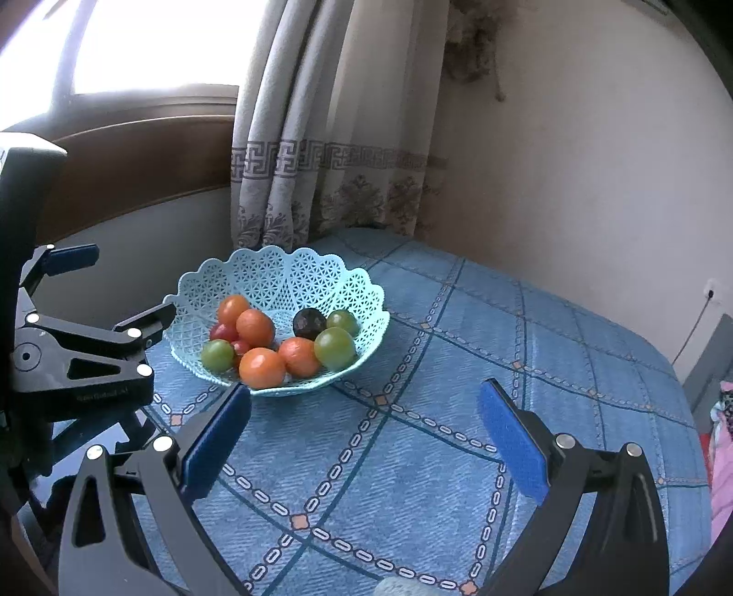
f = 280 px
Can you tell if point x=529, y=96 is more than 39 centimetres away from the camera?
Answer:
yes
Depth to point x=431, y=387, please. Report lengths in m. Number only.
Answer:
0.260
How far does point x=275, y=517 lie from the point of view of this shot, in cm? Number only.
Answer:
13.9
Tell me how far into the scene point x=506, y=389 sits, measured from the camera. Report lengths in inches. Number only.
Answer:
10.6
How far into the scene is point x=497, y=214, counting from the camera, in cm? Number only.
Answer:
102.1
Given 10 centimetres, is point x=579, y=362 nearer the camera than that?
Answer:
no
